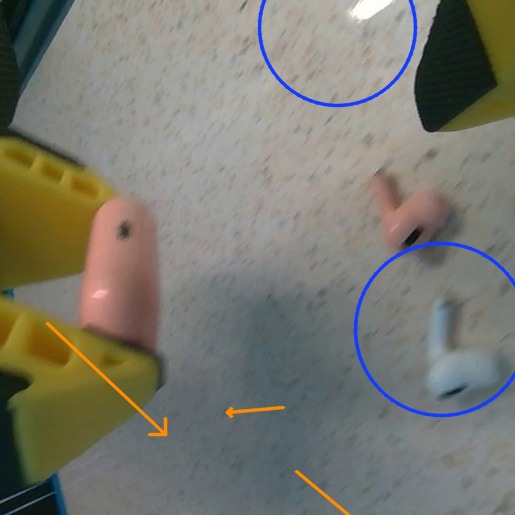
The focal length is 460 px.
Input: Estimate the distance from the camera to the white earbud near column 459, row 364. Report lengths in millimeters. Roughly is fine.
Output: Its depth is about 144 millimetres.
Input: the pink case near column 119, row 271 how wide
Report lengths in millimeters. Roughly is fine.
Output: 20 millimetres or so.
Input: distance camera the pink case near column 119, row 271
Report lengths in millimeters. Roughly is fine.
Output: Maybe 120 millimetres.
